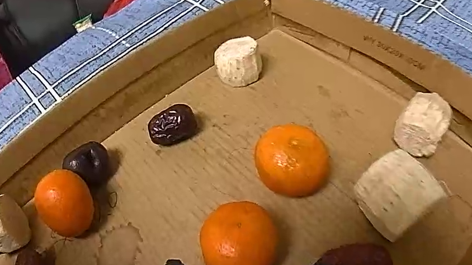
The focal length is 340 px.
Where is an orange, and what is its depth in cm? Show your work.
Location: (239, 239)
Edge pixels: (201, 247), (277, 235)
Span in the image = √((277 − 201)² + (247 − 235)²) = 77 px
Physical span ≈ 3.0 cm
Distance = focal length × physical span ÷ span in the image = 340 × 3.0 ÷ 77 = 13.2 cm
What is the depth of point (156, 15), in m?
0.26
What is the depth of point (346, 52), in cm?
20.8
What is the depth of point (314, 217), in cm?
15.7
